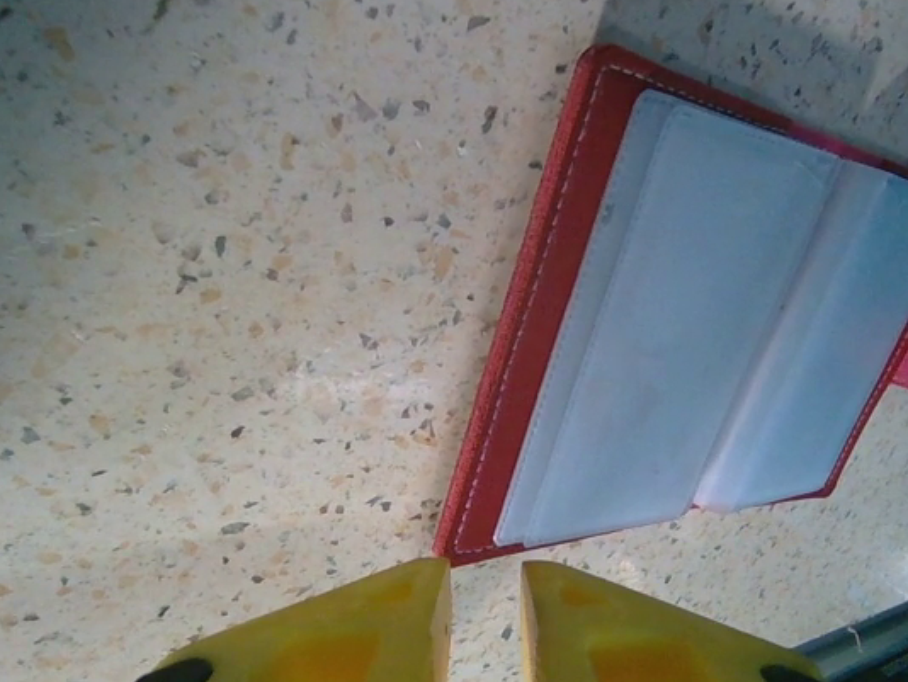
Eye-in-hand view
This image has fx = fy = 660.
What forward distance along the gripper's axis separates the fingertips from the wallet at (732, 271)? 7 cm
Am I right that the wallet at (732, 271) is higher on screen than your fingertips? yes
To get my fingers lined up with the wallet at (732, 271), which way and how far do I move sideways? 5 cm right
